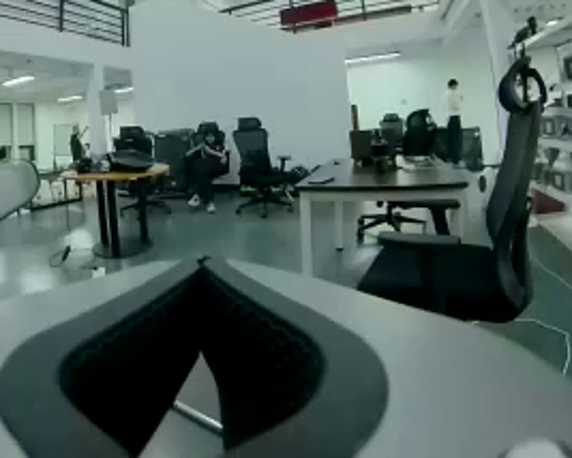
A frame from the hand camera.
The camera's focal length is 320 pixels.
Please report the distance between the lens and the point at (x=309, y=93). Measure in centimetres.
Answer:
about 419.8cm
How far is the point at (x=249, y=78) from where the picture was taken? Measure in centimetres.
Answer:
about 430.0cm
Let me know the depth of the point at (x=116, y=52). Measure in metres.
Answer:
about 4.451m
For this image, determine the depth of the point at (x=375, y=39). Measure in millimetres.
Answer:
about 4784mm
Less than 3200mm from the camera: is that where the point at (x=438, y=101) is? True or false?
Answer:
false
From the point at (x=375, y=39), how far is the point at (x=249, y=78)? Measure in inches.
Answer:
about 91.1in
